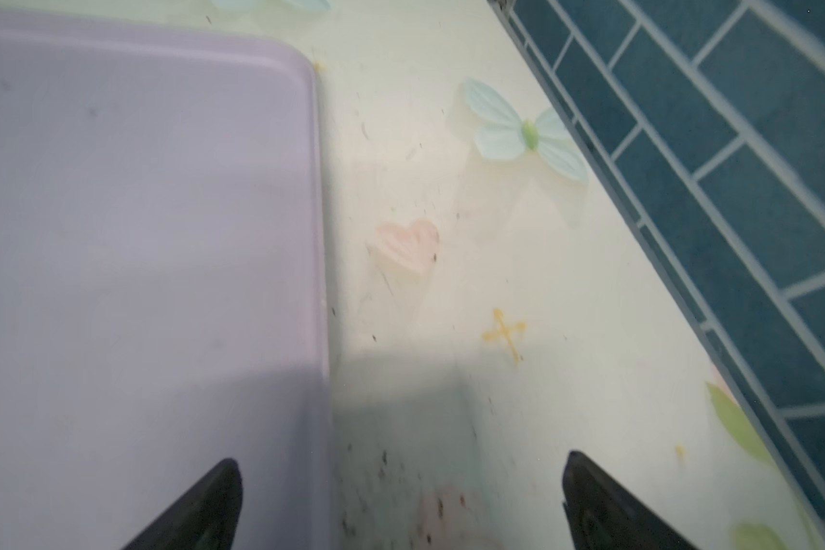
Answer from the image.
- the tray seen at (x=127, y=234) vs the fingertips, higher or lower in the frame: Higher
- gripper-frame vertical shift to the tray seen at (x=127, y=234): Up: 4.0 cm
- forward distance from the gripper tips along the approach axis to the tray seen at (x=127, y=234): 8.2 cm
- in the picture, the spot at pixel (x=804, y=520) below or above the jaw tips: Below
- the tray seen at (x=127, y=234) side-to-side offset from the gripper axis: Left: 12.2 cm
